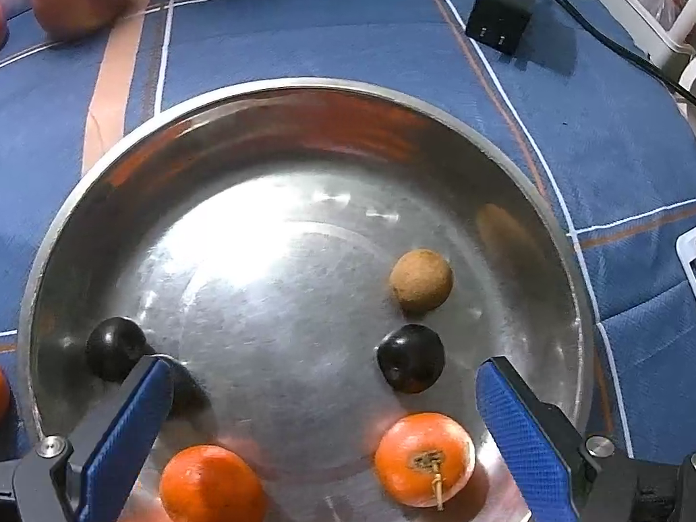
**Question:** Which of the brown fruit seen at (x=421, y=280) or the black adapter seen at (x=499, y=11) sits with a smaller gap to the image's upper border?
1: the black adapter 2: the brown fruit
**Answer:** 1

**Question:** Where, left or right, would the black adapter seen at (x=499, y=11) be in a left-right mirrored copy of the picture?
1: left 2: right
**Answer:** 1

